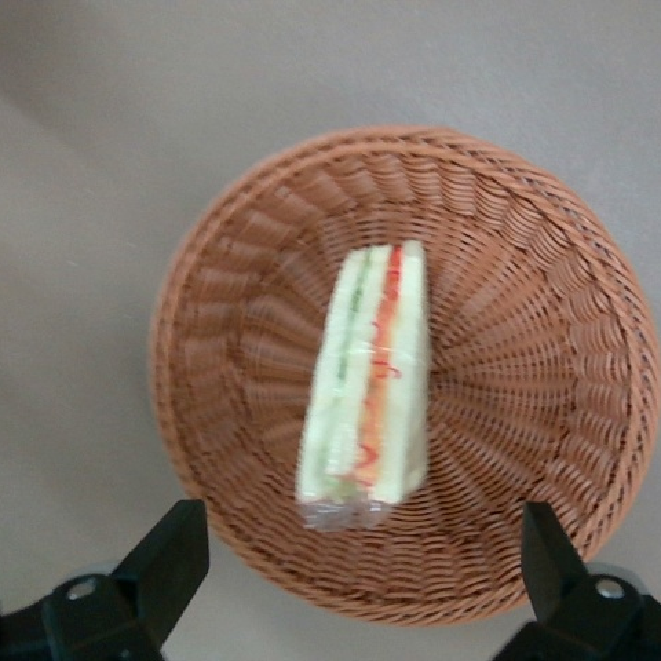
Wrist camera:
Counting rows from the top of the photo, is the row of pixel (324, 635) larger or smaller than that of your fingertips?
larger
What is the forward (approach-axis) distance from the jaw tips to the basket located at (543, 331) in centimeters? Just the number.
16.8
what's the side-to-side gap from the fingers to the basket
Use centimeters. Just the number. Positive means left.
-9.5
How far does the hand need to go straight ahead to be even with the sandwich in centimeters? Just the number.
9.6
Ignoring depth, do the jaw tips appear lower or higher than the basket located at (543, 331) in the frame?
lower
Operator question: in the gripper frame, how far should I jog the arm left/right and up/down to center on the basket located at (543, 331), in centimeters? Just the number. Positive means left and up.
-9.5, 2.9
